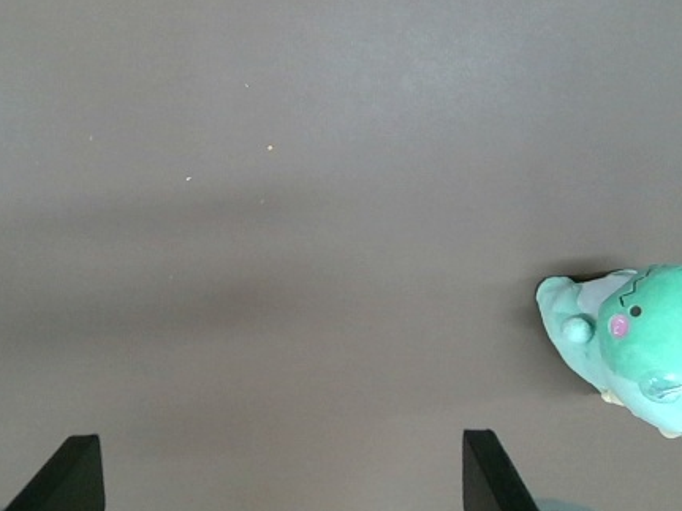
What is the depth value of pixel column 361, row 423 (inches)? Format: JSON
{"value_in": 24.9}
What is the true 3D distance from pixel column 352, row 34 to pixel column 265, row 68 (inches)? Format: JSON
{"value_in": 3.4}
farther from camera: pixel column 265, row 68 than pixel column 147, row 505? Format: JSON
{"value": false}
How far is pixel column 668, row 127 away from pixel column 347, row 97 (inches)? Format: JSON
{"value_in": 11.9}
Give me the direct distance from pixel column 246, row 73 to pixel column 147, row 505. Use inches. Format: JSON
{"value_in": 17.9}
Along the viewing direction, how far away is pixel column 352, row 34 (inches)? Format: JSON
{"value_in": 21.6}
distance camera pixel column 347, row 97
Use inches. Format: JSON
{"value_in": 22.1}
